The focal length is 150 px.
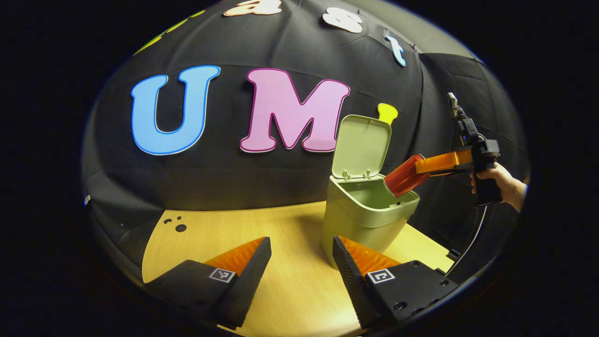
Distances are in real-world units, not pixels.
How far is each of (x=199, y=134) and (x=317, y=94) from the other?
38.2 cm

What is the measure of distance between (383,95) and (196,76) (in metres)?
0.688

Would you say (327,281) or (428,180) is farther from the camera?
(428,180)

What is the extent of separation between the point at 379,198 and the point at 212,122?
587 mm

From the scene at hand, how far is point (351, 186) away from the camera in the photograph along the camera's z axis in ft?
1.441

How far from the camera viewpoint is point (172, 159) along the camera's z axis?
35.5 centimetres

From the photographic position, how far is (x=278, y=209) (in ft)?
2.008

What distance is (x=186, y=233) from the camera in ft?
1.258

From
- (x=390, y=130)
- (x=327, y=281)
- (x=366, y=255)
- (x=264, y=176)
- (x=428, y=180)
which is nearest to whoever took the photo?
(x=366, y=255)

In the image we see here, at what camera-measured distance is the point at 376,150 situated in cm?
41.5

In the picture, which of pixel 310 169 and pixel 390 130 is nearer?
pixel 390 130

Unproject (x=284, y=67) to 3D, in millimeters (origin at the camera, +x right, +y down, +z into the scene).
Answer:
(-47, -348, 338)

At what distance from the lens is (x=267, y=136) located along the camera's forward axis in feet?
1.424

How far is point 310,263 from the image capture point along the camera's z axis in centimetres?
36.7

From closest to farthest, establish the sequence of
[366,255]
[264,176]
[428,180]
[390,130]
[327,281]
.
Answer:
[366,255]
[327,281]
[390,130]
[264,176]
[428,180]

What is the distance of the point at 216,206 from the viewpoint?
0.504m

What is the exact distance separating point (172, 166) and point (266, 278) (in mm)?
485

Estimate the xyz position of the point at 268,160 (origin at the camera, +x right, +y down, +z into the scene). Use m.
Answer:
(-0.106, -0.042, 0.481)

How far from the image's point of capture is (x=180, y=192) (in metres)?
0.424

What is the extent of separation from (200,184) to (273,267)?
1.271ft

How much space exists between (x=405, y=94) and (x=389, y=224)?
72.6cm

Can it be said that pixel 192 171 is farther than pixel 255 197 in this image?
No

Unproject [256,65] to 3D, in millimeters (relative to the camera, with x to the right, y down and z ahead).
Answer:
(-125, -340, 305)
